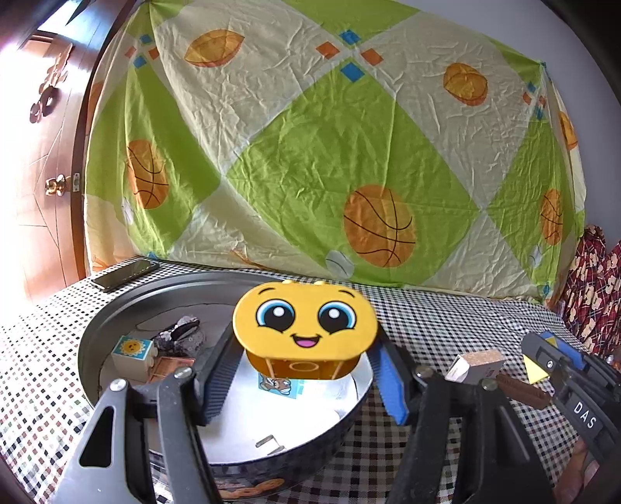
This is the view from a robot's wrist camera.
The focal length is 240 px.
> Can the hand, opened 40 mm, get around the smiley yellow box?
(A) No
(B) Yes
(A)
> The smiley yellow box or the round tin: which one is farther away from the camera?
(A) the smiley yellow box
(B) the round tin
(B)
